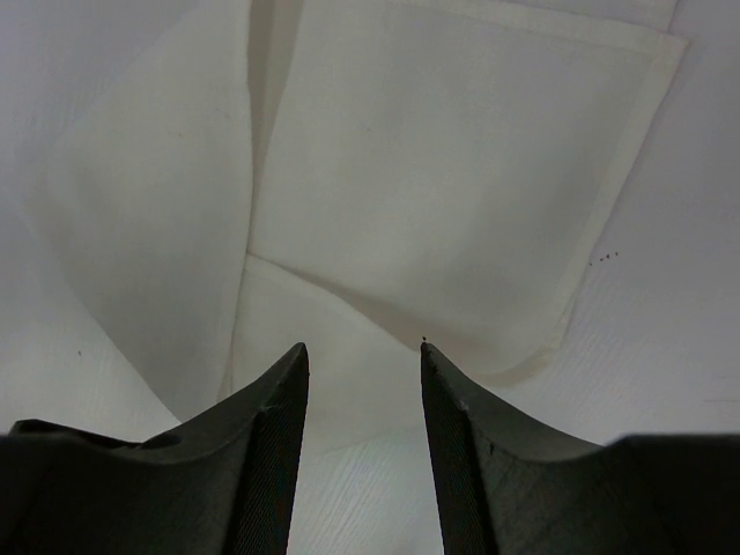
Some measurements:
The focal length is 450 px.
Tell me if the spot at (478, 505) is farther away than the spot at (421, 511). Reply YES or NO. NO.
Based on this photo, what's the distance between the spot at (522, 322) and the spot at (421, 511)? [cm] 15.6
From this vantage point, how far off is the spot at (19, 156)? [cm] 27.5
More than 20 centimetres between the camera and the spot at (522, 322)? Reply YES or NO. YES.
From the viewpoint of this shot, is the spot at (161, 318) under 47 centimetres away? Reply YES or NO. YES.
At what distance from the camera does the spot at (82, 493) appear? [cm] 4.2
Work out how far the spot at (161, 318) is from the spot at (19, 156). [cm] 13.0
